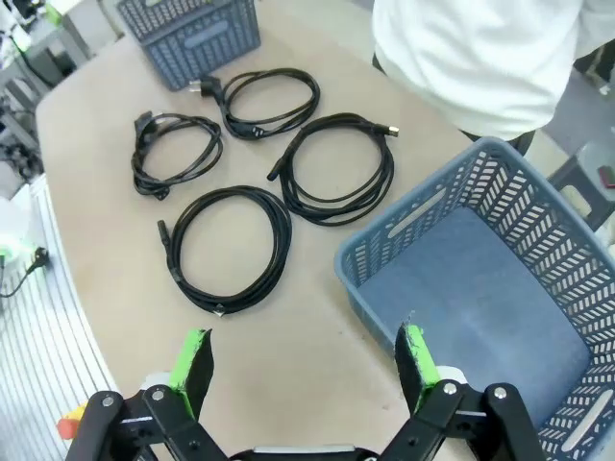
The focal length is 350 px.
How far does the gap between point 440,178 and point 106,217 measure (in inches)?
18.75

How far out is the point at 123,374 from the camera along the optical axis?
38.7cm

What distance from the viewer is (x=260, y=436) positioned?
34.5 cm

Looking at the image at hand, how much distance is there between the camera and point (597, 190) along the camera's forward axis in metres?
0.916

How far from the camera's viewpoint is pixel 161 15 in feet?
2.170

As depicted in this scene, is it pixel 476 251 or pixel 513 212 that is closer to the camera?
pixel 513 212

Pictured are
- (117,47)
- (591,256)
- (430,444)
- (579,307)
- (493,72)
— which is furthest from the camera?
(117,47)

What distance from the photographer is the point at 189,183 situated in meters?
0.487

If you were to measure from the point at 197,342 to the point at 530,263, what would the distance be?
40.2 cm

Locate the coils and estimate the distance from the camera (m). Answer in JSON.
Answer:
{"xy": [232, 245], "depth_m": 0.441}

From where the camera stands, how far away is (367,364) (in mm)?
366

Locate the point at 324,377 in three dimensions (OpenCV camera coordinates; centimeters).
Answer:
(1.8, 15.5, 36.6)

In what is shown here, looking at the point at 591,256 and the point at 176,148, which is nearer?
the point at 591,256

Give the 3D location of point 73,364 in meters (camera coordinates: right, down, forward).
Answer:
(-0.458, 0.247, 0.539)

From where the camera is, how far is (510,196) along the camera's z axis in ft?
1.124

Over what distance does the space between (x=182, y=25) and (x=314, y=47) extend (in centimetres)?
24.6

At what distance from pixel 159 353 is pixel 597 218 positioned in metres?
1.412

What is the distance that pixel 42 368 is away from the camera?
21.25 inches
